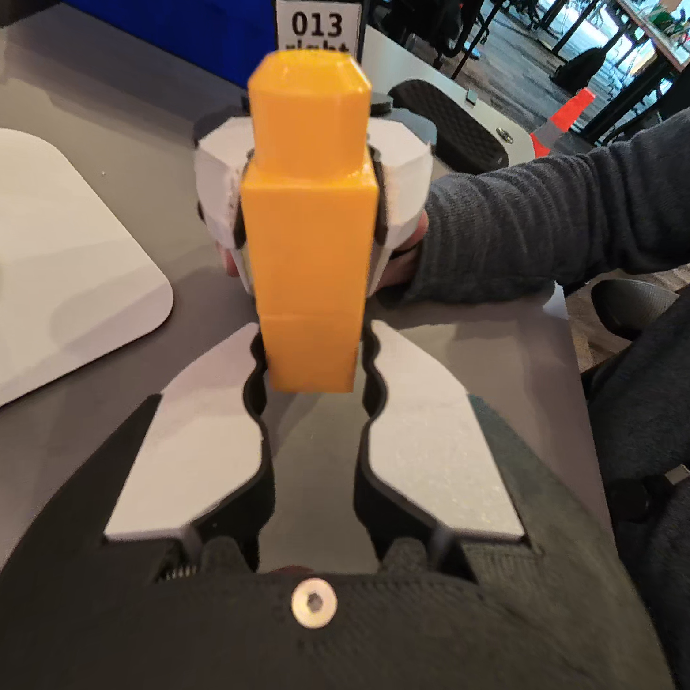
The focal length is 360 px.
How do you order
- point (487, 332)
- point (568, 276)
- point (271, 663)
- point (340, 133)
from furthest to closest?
point (568, 276) → point (487, 332) → point (340, 133) → point (271, 663)

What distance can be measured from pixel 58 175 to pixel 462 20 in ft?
7.84

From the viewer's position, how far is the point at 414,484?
2.76 inches

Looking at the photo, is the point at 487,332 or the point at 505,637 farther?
the point at 487,332

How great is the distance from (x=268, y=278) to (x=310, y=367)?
3.6cm

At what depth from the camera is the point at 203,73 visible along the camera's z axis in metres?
0.34

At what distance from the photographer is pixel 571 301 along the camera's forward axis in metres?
2.10

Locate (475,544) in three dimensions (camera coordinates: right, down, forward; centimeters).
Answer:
(2.2, 3.4, 6.1)

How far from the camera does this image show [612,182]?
0.34 m

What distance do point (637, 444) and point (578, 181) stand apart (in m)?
0.24

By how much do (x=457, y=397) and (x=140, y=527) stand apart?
0.248 feet

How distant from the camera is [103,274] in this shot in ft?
0.65

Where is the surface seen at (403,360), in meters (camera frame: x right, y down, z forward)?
(0.017, 0.005, 0.106)

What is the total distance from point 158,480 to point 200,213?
5.02 inches

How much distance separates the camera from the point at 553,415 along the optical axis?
326 mm

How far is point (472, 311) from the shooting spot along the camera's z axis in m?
0.35

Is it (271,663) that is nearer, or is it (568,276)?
(271,663)

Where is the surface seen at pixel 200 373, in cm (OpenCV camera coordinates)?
(-4.1, 0.8, 9.6)

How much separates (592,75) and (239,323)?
5.66 m

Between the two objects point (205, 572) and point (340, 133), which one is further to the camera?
point (340, 133)

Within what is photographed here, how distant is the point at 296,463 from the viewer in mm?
202

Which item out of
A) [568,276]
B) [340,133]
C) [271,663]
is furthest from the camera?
[568,276]

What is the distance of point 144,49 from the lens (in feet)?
1.03
